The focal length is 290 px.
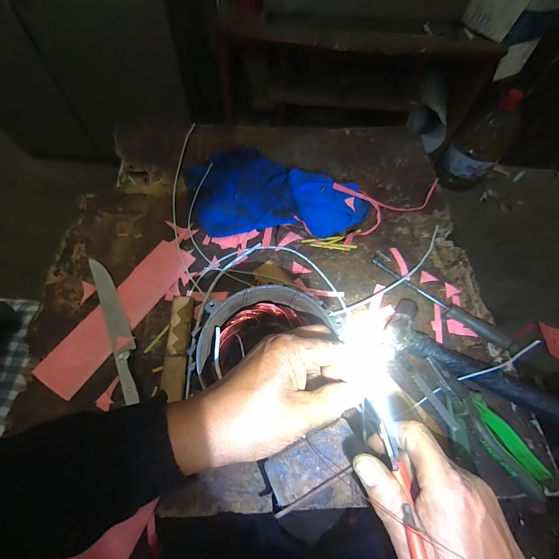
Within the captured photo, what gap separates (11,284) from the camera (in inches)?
50.54

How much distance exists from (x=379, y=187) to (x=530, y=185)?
62.17 inches

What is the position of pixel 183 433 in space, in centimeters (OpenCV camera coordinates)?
(-6.3, 10.1, 18.7)

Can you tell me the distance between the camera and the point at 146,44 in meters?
1.133

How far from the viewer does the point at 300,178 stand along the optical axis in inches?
20.61

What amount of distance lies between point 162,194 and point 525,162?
195.8 centimetres

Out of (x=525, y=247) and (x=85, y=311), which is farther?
(x=525, y=247)

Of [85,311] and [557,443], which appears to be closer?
[85,311]

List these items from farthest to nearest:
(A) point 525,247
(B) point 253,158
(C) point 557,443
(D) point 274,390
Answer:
(A) point 525,247
(C) point 557,443
(B) point 253,158
(D) point 274,390

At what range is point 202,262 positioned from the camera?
499 mm

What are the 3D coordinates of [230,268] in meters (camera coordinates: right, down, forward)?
(-0.085, -0.019, 0.490)

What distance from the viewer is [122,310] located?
0.449m

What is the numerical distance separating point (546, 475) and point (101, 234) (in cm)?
74.5

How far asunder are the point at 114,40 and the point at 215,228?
3.680 ft

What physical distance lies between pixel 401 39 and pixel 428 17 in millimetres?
100

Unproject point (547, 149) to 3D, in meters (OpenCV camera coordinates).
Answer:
(1.416, -0.684, 1.511)

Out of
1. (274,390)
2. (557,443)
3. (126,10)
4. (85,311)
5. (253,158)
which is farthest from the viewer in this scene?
(126,10)

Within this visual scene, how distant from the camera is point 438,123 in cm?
129.3

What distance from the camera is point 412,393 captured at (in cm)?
41.5

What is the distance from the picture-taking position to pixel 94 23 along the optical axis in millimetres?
1039

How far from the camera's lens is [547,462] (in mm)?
377

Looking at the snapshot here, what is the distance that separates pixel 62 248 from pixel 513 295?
156.4 cm

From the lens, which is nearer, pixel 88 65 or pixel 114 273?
pixel 114 273
